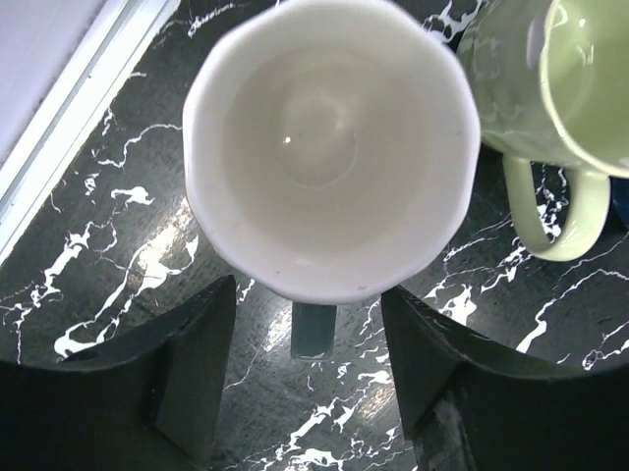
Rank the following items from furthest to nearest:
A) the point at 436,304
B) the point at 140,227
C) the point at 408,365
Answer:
the point at 436,304 > the point at 140,227 > the point at 408,365

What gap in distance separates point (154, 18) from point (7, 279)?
173 mm

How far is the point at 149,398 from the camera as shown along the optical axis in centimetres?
6.7

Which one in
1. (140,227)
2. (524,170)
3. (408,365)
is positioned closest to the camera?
(408,365)

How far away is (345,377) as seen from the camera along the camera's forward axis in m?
0.254

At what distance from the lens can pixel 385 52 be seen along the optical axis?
10.7 centimetres

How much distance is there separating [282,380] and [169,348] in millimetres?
188

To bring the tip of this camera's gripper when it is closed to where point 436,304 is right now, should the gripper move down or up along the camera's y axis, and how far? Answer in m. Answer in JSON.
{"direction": "down", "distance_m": 0.022}

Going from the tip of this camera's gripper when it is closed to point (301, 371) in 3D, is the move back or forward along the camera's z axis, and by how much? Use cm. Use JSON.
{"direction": "forward", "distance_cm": 10.2}

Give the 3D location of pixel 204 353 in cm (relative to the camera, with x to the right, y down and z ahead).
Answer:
(-2.9, 3.0, 10.0)

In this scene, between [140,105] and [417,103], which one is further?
[140,105]

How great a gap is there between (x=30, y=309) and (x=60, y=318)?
0.018 meters

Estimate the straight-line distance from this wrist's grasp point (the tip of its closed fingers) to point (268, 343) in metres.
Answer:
0.110

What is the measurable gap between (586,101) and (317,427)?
25.7 centimetres

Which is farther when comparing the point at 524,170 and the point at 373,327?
the point at 373,327

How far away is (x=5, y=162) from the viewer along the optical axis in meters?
0.203

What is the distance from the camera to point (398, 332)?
11.8cm

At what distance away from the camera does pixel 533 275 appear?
0.239m

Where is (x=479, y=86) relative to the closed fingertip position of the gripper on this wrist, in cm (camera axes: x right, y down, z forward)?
(7.5, -8.8, 2.1)

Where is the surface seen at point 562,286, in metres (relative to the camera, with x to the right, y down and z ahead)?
(0.158, 0.030, 0.243)

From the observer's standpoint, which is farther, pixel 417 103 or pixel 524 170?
pixel 524 170

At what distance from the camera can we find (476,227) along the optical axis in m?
0.229

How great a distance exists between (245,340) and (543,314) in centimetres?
19.4

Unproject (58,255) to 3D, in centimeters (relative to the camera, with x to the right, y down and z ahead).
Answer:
(-15.1, 1.0, 22.2)

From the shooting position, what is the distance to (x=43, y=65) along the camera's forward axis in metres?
0.186

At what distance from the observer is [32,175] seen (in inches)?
8.22

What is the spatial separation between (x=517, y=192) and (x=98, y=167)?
0.221 metres
